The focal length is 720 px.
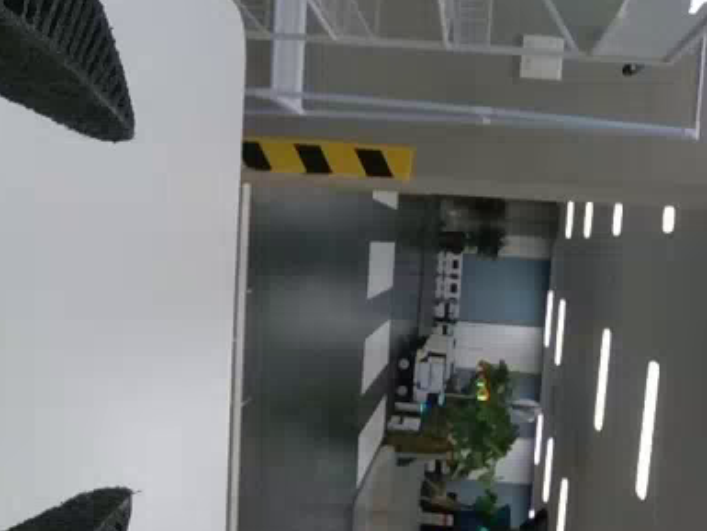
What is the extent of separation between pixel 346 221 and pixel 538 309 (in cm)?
518.1

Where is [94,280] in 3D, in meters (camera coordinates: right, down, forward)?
(-0.149, 0.009, 0.431)

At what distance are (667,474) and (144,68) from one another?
5904 millimetres

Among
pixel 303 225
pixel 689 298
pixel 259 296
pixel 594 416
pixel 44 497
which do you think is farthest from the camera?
pixel 594 416

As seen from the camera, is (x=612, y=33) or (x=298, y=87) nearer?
(x=612, y=33)

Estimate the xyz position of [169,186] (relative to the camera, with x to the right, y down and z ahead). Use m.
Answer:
(-0.128, -0.055, 0.525)

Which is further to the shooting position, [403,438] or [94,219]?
[403,438]

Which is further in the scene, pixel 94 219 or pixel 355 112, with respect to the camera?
pixel 355 112

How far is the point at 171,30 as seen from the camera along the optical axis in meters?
0.513

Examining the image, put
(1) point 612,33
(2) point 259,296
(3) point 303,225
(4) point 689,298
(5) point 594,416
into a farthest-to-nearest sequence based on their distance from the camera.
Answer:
(5) point 594,416
(4) point 689,298
(3) point 303,225
(2) point 259,296
(1) point 612,33

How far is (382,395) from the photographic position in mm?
8239

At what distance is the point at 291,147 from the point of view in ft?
7.416

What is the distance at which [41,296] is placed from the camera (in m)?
0.379

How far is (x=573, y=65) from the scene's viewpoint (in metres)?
2.100

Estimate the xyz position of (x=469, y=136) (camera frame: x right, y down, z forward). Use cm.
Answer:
(34.7, -38.2, 215.8)

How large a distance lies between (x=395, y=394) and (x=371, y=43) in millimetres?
7729

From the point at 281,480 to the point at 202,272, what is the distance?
12.353 feet

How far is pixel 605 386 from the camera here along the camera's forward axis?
7.723 metres

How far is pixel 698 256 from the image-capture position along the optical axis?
5.257 meters

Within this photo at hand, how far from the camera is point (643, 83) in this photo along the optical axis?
2.061 meters

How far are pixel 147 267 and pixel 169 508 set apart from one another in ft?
0.622

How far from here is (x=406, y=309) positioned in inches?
361.77

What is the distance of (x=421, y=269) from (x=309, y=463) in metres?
5.184
